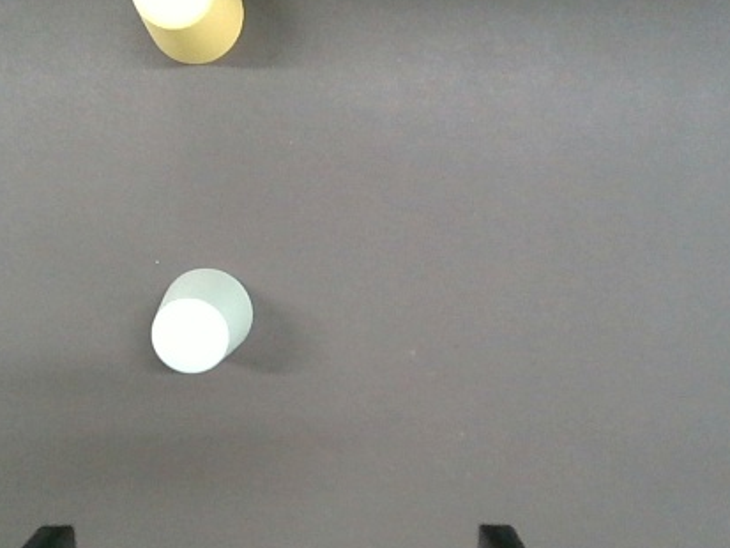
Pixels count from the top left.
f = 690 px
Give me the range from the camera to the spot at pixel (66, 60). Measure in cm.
I'd say 53.5 cm.
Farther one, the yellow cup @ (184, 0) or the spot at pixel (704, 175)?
The spot at pixel (704, 175) is more distant.
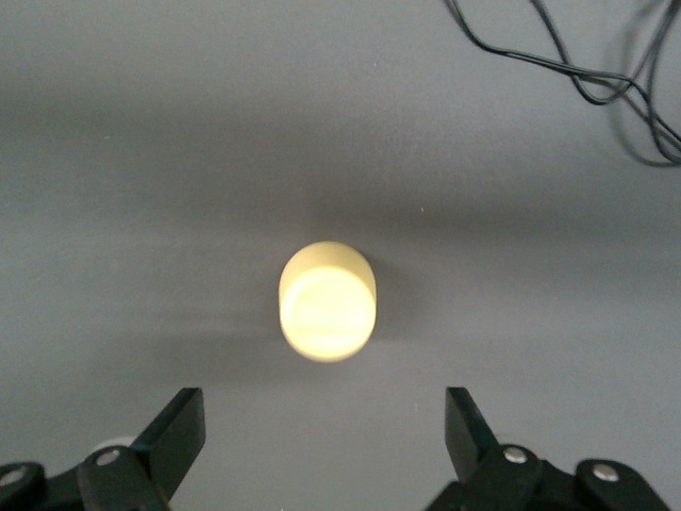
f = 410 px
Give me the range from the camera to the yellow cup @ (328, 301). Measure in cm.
I'd say 23.9 cm.
